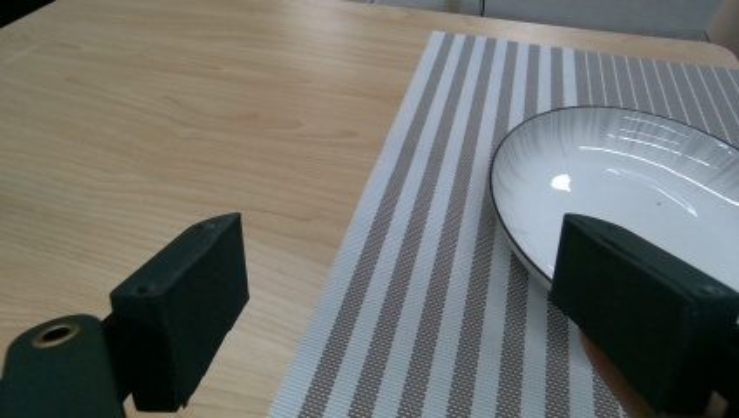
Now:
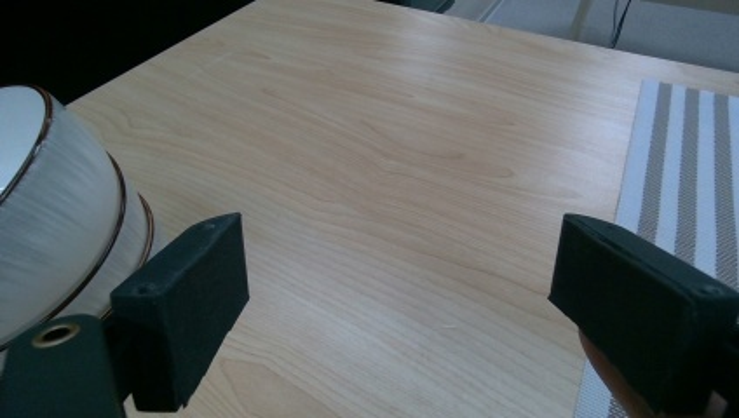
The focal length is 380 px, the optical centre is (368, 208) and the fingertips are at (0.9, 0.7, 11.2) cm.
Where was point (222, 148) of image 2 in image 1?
[13, 139]
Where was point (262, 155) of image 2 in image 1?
[56, 140]
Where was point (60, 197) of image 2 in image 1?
out of view
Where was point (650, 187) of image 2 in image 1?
[418, 119]
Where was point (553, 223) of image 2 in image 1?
[327, 160]
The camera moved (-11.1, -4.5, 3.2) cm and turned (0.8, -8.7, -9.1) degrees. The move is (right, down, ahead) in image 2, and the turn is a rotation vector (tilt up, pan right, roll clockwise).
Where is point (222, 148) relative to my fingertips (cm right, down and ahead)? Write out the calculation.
Match in image 1: (13, 139)
Lens distortion: small
With the camera's turn undone = (13, 139) rotated by (-0.8, 8.7, 9.1) degrees = (121, 107)
Shift in x = 121 - 222 = -101 px
Pixels from centre = 121 - 368 = -247 px
Depth = (focal length * move right - pixels from centre * move ahead) / shift = (380 * (-11.1) - (-247) * 3.2) / (-101) = (-4218 - (-790.4)) / (-101) = -3427.6 / (-101) = 33.9 cm
Right of the camera = (x - centre x) * depth / focal length = (222 - 368) * 33.9 / 380 = -13.0 cm
Down from the camera = (y - centre y) * depth / focal length = (148 - 208) * 33.9 / 380 = -5.4 cm
Offset = (right, down, depth) - fingertips = (-13.0, -5.4, 33.9) - (0.9, 0.7, 11.2) = (-13.9, -6.1, 22.7) cm
Would the fingertips close on that exact spot? no
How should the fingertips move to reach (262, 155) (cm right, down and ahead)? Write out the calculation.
Match in image 1: (56, 140)
Lens distortion: small
With the camera's turn undone = (56, 140) rotated by (-0.8, 8.7, 9.1) degrees = (155, 113)
Shift in x = 155 - 262 = -107 px
Pixels from centre = 155 - 368 = -213 px
Depth = (focal length * move right - pixels from centre * move ahead) / shift = (380 * (-11.1) - (-213) * 3.2) / (-107) = (-4218 - (-681.6)) / (-107) = -3536.4 / (-107) = 33.1 cm
Right of the camera = (x - centre x) * depth / focal length = (262 - 368) * 33.1 / 380 = -9.2 cm
Down from the camera = (y - centre y) * depth / focal length = (155 - 208) * 33.1 / 380 = -4.6 cm
Offset = (right, down, depth) - fingertips = (-9.2, -4.6, 33.1) - (0.9, 0.7, 11.2) = (-10.1, -5.3, 21.9) cm
Would the fingertips close on that exact spot? no
